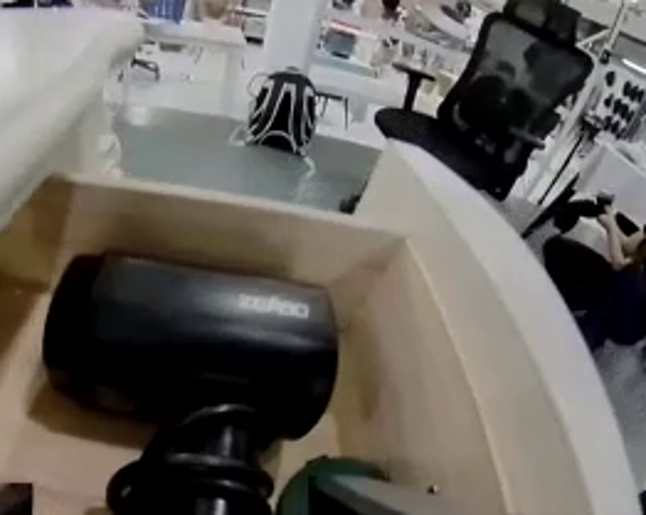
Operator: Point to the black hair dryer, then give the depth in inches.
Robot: (191, 343), 5.4in
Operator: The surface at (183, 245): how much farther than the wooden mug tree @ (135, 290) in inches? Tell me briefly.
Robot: I can't spot any wooden mug tree.
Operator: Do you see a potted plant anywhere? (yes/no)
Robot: No.
